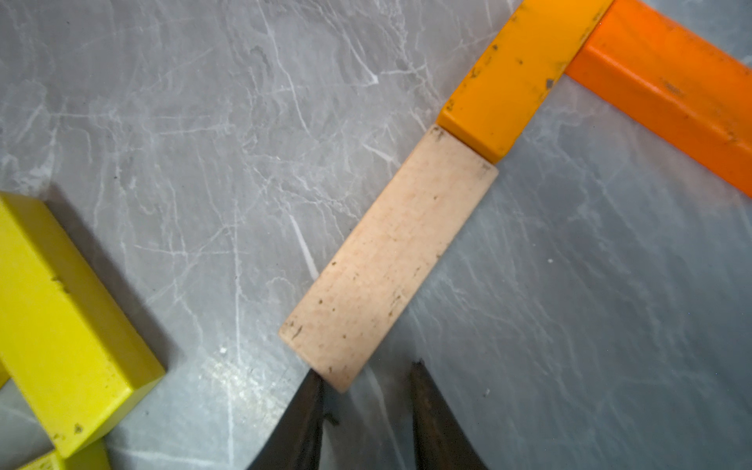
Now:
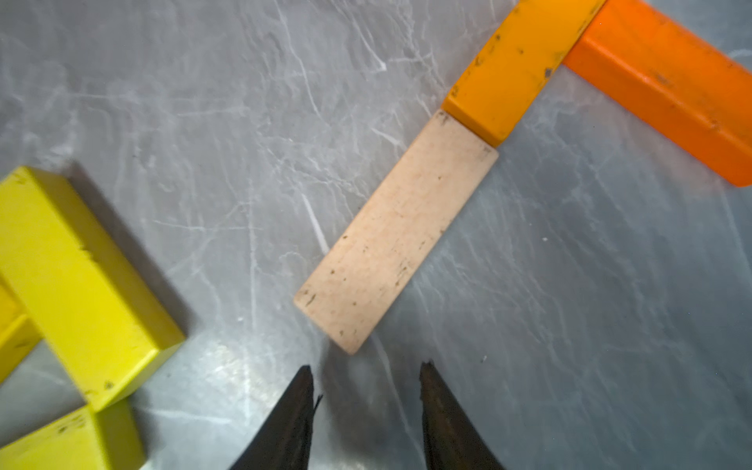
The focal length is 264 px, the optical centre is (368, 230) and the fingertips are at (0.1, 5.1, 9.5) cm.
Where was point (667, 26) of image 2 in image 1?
[676, 32]
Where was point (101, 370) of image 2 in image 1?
[70, 412]
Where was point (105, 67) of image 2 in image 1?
[86, 85]
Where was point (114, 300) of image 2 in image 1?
[86, 334]
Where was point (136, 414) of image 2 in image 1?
[111, 456]
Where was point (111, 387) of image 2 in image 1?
[81, 430]
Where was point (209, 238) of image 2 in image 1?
[191, 263]
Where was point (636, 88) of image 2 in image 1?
[645, 98]
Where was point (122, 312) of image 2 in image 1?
[93, 348]
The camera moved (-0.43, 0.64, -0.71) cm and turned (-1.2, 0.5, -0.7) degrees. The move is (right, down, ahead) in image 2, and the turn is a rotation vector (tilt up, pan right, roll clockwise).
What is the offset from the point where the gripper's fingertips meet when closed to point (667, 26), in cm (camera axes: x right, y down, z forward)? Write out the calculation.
In image 1: (676, 32)
Lens distortion: small, but non-square pixels can throw off triangulation
Estimated depth ≈ 10.9 cm
Right of the camera ≈ 12.4 cm
Down from the camera ≈ -7.9 cm
From the fingertips = (right, down, depth) − fingertips = (12.4, -7.9, 10.9) − (0.1, 5.1, 9.5) = (12.3, -13.0, 1.4) cm
Between the fingers? no
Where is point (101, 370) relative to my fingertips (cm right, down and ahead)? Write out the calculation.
In image 1: (70, 412)
Lens distortion: small
Corrected for the turn = (70, 412) rotated by (1.2, -0.5, 0.7) degrees = (67, 402)
Shift in x = 67 − 101 = -34 px
Pixels from centre = 67 − 368 = -301 px
Depth = (focal length × move right − pixels from centre × move ahead) / shift = (264 × (-0.43) − (-301) × (-0.71)) / (-34) = (-113.52 − 213.71) / (-34) = -327.23 / (-34) = 9.6 cm
Right of the camera ≈ -9.7 cm
Down from the camera ≈ 4.8 cm
From the fingertips = (right, down, depth) − fingertips = (-9.7, 4.8, 9.6) − (0.1, 5.1, 9.5) = (-9.8, -0.3, 0.1) cm
Between the fingers? no
